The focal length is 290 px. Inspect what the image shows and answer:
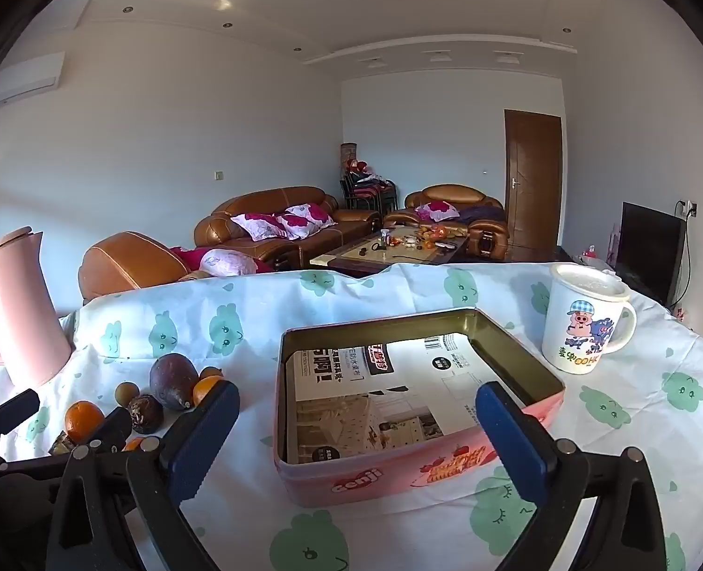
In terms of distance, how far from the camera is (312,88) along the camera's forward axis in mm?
3482

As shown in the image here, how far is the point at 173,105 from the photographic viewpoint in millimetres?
1874

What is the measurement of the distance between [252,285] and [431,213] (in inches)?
132.93

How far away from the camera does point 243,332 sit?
0.308 m

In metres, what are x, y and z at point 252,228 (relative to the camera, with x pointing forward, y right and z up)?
(2.325, -0.841, 0.497)

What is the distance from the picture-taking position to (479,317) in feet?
0.907

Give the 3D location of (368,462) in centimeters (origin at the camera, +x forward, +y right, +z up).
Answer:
(12.7, 0.9, -9.0)

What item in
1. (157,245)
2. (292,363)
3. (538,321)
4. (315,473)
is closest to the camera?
(315,473)

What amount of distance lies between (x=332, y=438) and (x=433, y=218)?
344.9 cm

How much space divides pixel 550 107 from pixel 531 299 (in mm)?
4558

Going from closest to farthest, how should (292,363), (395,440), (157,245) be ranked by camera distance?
(395,440) < (292,363) < (157,245)

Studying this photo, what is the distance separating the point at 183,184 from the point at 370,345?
268.7 centimetres

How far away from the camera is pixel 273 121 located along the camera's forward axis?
9.910 feet

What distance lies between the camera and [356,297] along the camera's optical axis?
1.044 ft

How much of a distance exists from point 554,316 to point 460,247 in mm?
1913

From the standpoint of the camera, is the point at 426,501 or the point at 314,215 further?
the point at 314,215

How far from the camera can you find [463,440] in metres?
0.135

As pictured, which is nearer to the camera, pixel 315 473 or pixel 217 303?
pixel 315 473

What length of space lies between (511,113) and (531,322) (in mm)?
4416

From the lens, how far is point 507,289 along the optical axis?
327mm

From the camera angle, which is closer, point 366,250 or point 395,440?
point 395,440

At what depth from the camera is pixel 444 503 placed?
132 millimetres

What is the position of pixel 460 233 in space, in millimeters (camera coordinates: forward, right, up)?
(2314, 934, 452)
